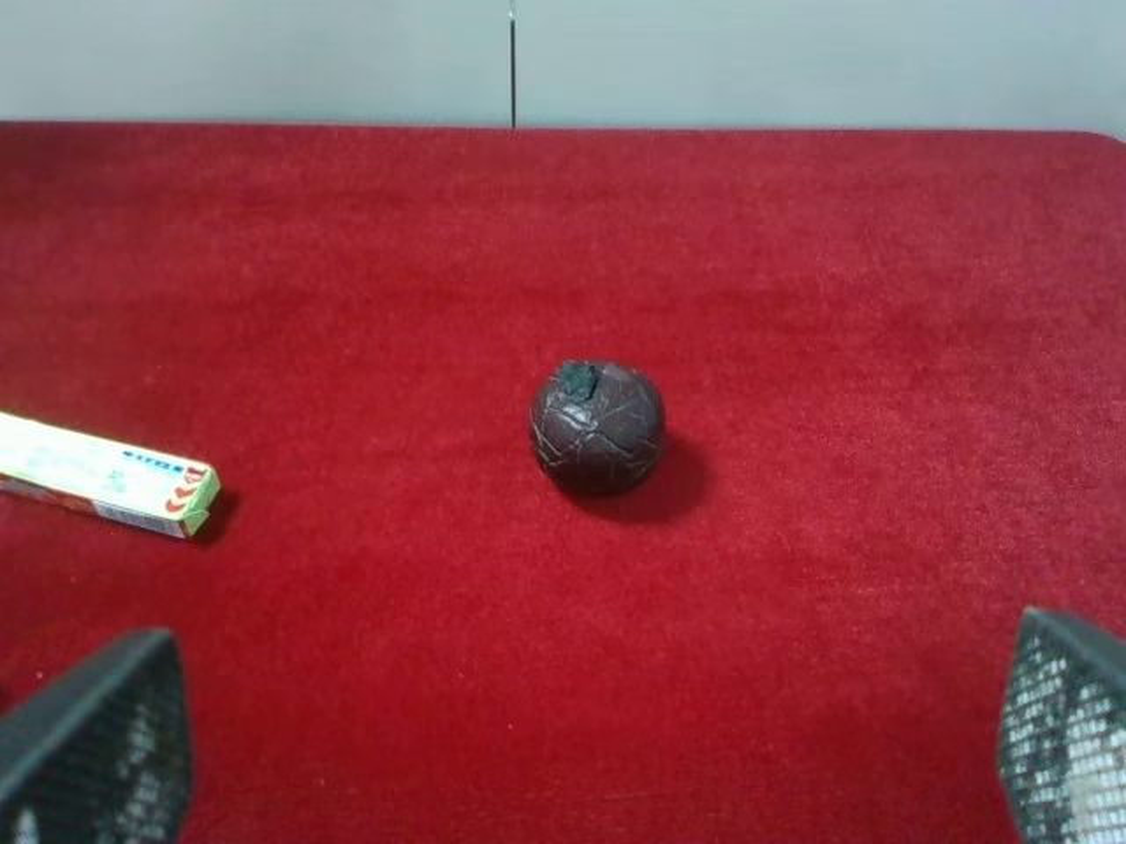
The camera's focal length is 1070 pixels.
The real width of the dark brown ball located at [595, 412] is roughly 5.5 cm.
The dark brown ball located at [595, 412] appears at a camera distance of 43.7 cm.
